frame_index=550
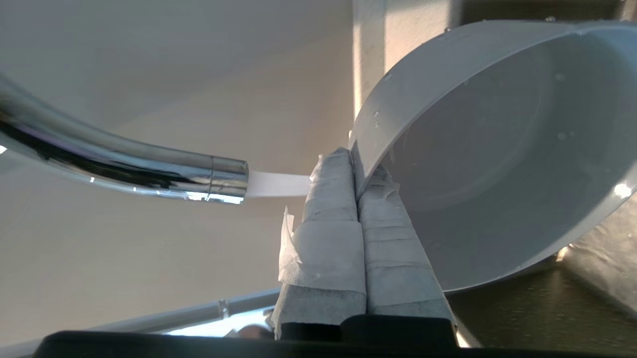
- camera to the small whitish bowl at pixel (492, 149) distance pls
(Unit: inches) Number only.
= 7
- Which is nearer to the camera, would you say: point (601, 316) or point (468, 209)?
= point (468, 209)
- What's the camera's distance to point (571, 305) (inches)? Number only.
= 16
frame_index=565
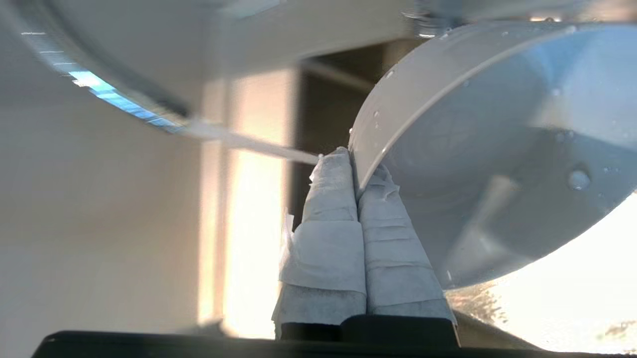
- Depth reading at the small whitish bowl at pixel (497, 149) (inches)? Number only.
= 7
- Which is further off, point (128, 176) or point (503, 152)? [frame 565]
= point (128, 176)
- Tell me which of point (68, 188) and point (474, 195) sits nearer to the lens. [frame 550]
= point (474, 195)
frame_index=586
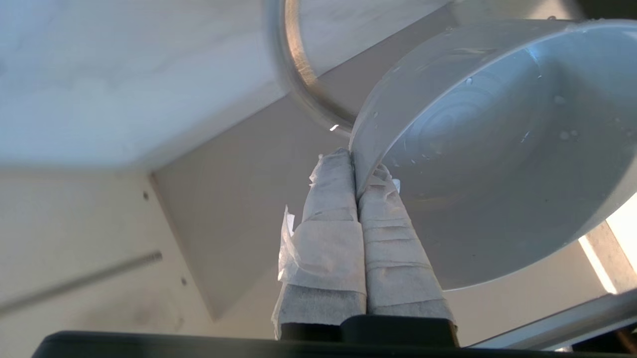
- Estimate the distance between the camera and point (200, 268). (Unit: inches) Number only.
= 28
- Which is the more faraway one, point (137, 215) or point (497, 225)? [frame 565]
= point (137, 215)
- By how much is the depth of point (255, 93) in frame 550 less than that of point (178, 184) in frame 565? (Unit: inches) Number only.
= 3
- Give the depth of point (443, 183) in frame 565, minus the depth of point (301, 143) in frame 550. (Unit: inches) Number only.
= -14
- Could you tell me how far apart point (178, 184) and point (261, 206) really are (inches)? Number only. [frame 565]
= 6
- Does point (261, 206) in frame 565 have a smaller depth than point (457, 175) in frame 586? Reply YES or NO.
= NO
